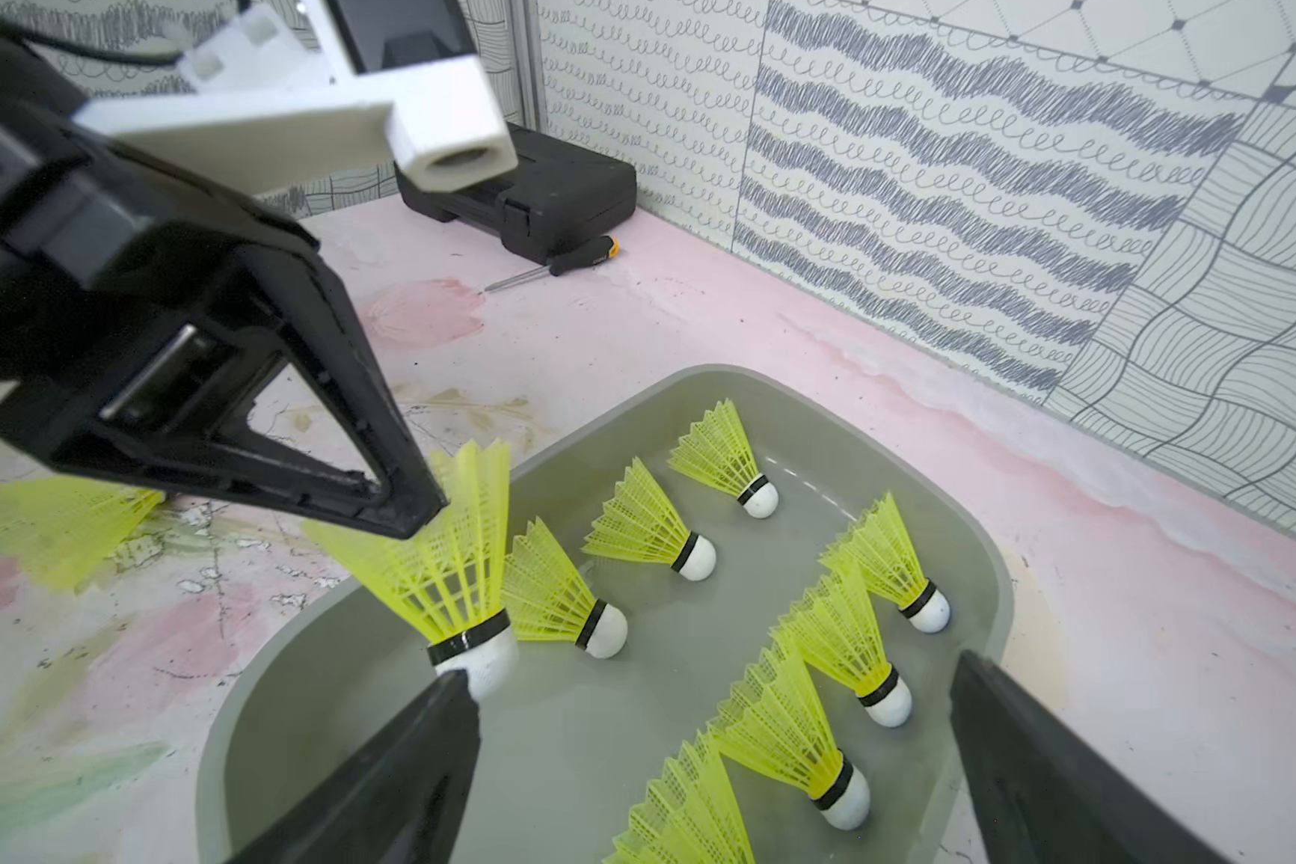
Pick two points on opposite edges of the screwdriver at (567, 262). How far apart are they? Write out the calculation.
Actual size ~ 12.9 cm
Edge pixels: (509, 286), (616, 243)
Size in the image = sqrt((616 - 509)**2 + (286 - 243)**2) = 115 px
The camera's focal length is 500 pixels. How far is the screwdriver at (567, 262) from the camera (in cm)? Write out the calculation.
Distance from the camera = focal length * actual size / size in the image = 500 * 12.9 / 115 = 56.1 cm
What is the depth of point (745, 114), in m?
0.594
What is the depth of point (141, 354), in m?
0.115
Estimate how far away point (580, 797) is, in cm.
24.2
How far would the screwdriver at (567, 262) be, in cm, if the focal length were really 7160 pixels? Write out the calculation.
Distance from the camera = focal length * actual size / size in the image = 7160 * 12.9 / 115 = 803.2 cm
